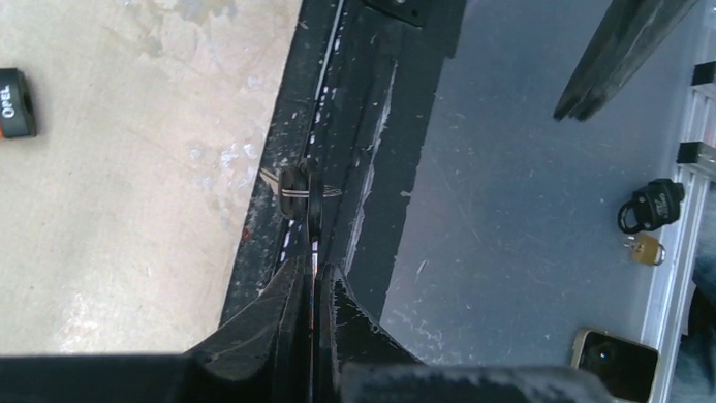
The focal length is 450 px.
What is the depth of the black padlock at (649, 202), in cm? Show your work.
Actual span: about 5.3 cm
Endpoints: (644, 187), (658, 227)
Span in pixels = sqrt((658 - 644)^2 + (227 - 187)^2) = 42 px
Depth = focal length * actual span / span in pixels = 450 * 5.3 / 42 = 56.8 cm
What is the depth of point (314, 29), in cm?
39.7
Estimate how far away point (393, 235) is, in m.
0.427
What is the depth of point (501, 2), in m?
0.473
